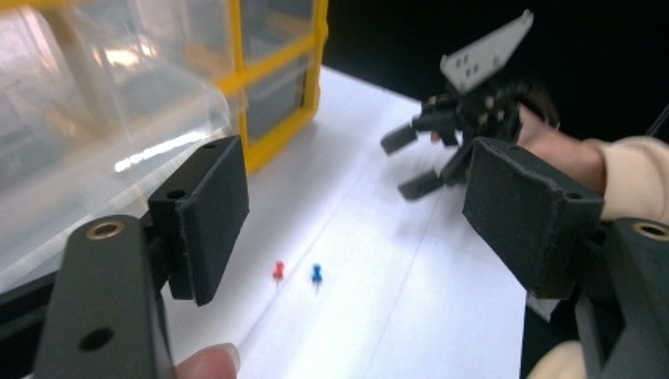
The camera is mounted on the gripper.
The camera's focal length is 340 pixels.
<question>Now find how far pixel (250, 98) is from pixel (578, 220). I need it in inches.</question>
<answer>About 11.6 inches.</answer>
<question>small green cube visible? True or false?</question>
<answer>False.</answer>
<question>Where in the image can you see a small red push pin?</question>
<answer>(278, 270)</answer>
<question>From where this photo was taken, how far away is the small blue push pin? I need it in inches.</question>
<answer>About 12.0 inches.</answer>
